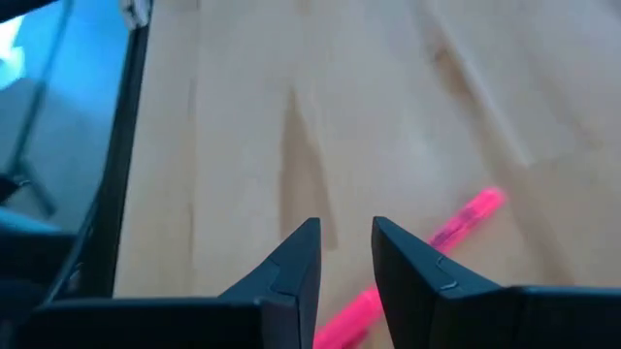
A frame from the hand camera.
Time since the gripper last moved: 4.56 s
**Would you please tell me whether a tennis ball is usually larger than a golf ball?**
Yes, a tennis ball is usually larger than a golf ball.

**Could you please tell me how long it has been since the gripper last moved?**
4.56 seconds

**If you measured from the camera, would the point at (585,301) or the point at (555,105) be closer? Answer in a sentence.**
Of the point at (585,301) and the point at (555,105), the shallower in depth is the point at (585,301).

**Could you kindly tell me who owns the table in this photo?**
I'm sorry, but I can't tell who owns the table from a photo.

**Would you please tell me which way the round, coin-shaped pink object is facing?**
The pink object is actually long and thin, rather than round and coin-shaped.

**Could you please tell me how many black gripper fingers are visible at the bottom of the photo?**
There are two black gripper fingers visible.

